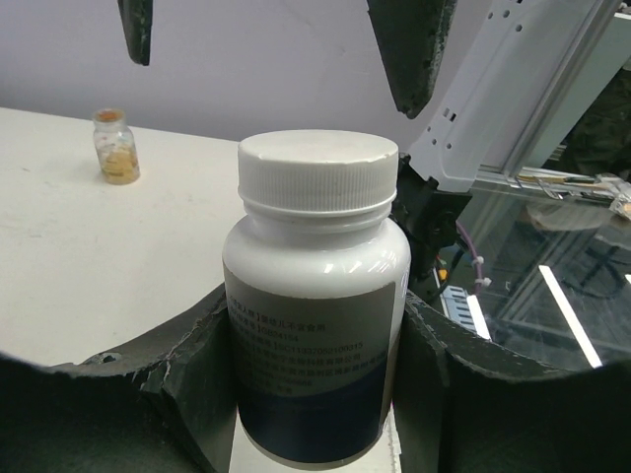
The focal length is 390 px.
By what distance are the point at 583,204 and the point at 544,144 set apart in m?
0.137

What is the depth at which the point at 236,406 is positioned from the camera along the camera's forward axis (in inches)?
4.81

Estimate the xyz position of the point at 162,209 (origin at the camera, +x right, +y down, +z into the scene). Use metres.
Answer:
(-0.210, -0.042, 0.527)

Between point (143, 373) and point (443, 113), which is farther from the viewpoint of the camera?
point (443, 113)

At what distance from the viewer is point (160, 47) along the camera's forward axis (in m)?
0.639

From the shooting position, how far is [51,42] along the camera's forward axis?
25.00 inches

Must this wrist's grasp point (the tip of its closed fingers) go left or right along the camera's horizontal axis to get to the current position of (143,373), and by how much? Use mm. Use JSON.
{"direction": "left", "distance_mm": 27}

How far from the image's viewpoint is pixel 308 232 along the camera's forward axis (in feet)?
0.277

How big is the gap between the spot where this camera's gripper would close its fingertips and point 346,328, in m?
0.059

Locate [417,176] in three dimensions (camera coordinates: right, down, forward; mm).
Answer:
(106, -66, 404)

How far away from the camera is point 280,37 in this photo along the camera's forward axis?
0.629 meters

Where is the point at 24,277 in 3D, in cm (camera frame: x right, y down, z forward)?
(-31.5, 4.0, 41.3)

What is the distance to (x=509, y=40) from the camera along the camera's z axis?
1.034 feet

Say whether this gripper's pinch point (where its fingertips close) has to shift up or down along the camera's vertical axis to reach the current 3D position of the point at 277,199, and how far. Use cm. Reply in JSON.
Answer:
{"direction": "up", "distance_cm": 2.7}

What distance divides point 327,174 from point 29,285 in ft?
1.488

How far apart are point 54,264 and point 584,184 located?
2.974ft

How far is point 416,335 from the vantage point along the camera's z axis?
3.73 inches

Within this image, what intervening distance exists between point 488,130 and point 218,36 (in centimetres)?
47.7

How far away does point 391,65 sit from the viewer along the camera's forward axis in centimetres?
15.3

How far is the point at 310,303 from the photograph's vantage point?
0.086 m

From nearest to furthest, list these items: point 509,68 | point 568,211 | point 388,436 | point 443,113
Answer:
point 509,68 < point 388,436 < point 443,113 < point 568,211

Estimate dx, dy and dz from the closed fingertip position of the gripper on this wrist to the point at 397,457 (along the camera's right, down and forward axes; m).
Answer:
(0.071, 0.172, 0.186)

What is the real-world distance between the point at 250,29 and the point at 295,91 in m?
0.121

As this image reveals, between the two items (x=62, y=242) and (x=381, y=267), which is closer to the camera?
(x=381, y=267)

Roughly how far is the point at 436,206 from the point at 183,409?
0.363 metres

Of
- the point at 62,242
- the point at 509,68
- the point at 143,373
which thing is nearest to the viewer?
the point at 143,373

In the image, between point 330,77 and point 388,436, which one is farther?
point 330,77
